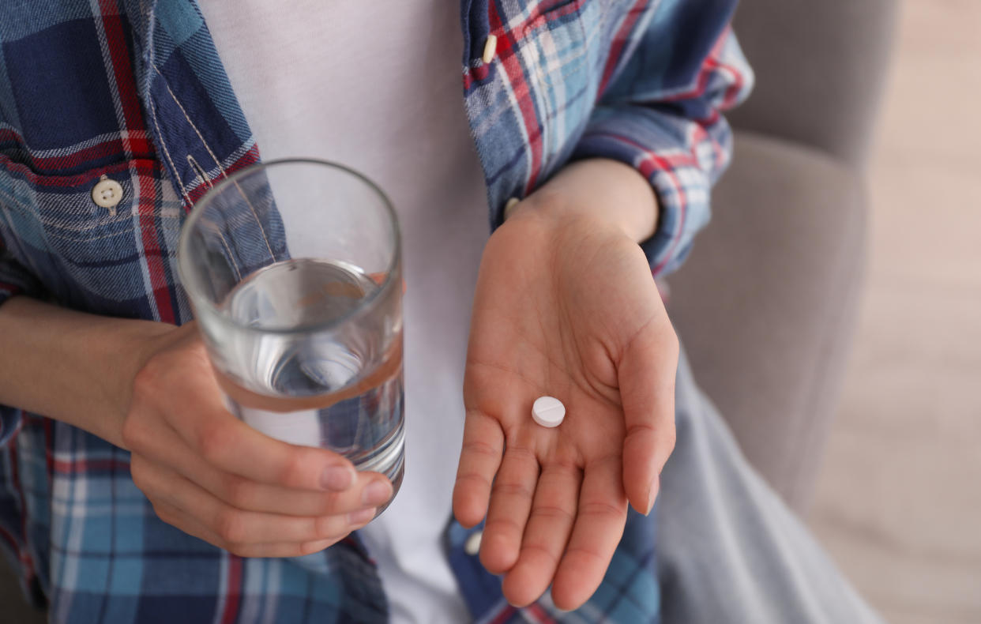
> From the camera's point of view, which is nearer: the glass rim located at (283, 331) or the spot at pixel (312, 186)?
glass rim located at (283, 331)
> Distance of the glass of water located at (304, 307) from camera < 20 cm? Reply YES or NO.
NO
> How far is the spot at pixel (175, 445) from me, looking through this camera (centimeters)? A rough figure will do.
43
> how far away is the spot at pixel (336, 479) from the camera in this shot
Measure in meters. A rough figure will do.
0.40
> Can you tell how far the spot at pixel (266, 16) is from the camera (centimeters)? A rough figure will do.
48
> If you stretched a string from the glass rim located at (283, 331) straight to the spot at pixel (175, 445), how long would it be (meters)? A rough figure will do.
0.10
